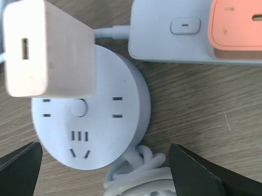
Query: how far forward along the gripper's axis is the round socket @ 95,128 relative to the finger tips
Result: The axial distance from the jaws to the round socket @ 95,128 is 2.5 cm.
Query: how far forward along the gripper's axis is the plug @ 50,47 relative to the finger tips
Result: The axial distance from the jaws to the plug @ 50,47 is 2.4 cm.
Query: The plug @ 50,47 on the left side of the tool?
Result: Yes.
